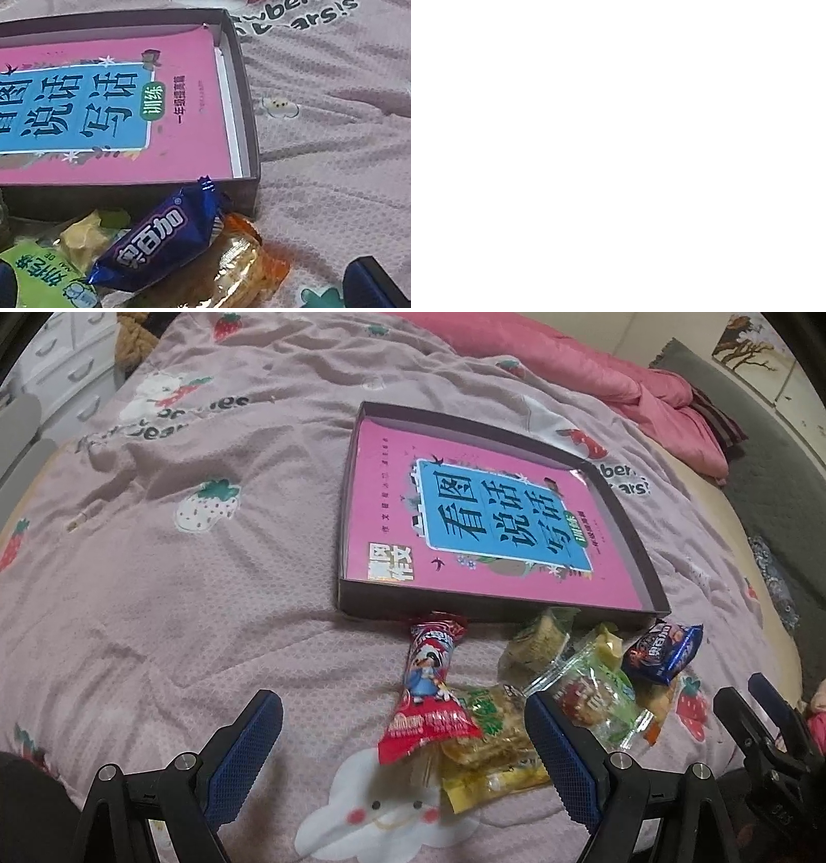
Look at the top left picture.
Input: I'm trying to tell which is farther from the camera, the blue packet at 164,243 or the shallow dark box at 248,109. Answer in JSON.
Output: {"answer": "shallow dark box"}
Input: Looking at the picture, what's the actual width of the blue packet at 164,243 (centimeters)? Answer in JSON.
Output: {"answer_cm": 2.7}
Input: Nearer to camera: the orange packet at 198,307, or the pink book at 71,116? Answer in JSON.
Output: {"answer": "orange packet"}
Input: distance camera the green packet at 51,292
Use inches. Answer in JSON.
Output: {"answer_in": 7.1}
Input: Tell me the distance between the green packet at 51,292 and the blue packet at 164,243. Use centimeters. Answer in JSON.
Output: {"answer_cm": 6.9}
